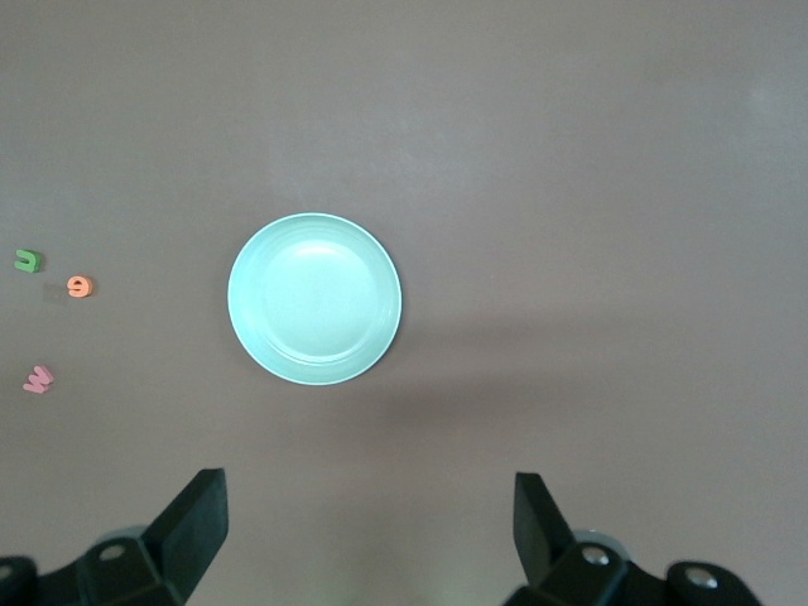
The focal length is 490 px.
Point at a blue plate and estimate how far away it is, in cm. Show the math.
Pixel: (316, 289)
Endpoints: (229, 299), (400, 299)
Apparent size = 400 − 229 = 171 px
Physical size ≈ 19.7 cm
Distance from the camera = focal length × physical size ÷ apparent size = 490 × 19.7 ÷ 171 = 56.5 cm
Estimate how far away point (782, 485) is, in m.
0.596
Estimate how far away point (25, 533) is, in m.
0.635
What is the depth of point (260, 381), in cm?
59.7
